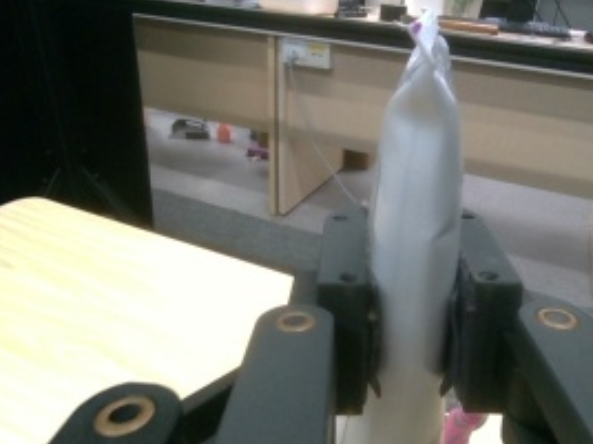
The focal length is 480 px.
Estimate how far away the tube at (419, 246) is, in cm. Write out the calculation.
Real size ≈ 1.5 cm
Edges: (369, 243), (458, 250)
Size in pixels = √((458 − 369)² + (250 − 243)²) = 89 px
Depth = focal length × real size ÷ size in pixels = 480 × 1.5 ÷ 89 = 8.1 cm
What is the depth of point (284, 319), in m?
0.07
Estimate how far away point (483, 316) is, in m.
0.07
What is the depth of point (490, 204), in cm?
201.8
